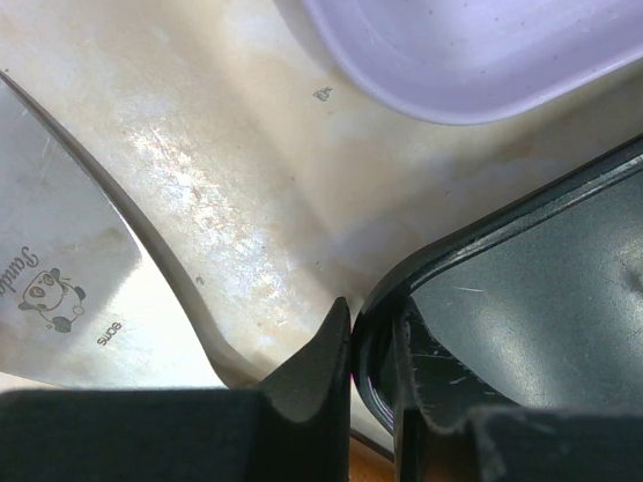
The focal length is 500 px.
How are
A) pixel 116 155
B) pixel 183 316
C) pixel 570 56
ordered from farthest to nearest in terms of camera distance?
pixel 183 316 → pixel 116 155 → pixel 570 56

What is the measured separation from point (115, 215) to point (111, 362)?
0.169 feet

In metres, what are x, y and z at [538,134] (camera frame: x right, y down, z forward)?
(0.056, -0.028, 0.124)

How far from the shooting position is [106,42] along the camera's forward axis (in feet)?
0.38

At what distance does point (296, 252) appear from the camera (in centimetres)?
14.2

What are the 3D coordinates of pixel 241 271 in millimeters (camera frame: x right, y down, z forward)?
(-22, 9, 145)

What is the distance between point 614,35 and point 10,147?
0.14 meters

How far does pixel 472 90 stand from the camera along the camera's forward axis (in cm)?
11.6

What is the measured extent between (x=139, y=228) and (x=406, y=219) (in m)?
0.07

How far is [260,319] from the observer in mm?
154

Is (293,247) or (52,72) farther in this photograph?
(293,247)

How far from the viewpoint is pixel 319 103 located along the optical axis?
4.76 inches

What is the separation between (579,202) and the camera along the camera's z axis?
13.3cm

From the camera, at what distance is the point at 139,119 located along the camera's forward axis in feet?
0.41

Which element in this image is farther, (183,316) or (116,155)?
(183,316)

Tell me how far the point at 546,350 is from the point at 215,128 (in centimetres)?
12.5

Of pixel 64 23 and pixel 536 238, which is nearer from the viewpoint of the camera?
pixel 64 23

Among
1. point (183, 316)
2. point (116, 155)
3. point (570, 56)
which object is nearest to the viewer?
point (570, 56)

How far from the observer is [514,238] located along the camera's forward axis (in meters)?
0.14

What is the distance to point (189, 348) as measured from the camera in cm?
15.7

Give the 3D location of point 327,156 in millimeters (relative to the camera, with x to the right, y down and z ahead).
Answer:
(2, -21, 128)

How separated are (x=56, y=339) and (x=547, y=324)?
0.15 m

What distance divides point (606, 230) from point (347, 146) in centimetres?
8.0
